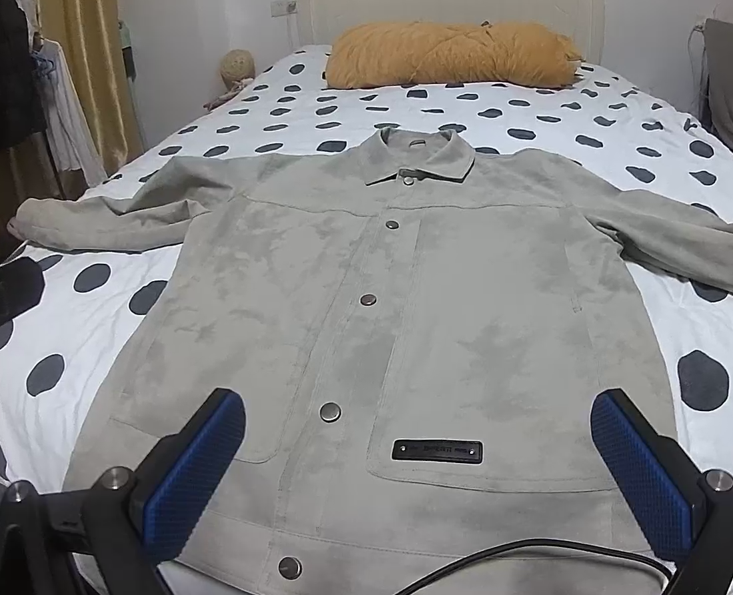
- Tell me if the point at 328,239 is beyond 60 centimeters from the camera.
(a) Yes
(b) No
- b
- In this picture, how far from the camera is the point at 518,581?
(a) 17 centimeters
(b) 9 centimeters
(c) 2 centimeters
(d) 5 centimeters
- a
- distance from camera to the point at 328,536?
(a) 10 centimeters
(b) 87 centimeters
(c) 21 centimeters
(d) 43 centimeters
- c
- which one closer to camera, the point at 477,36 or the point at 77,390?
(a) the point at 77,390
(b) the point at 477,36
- a
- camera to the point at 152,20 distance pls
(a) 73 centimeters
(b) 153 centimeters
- b
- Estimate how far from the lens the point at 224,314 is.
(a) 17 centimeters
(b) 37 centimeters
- b
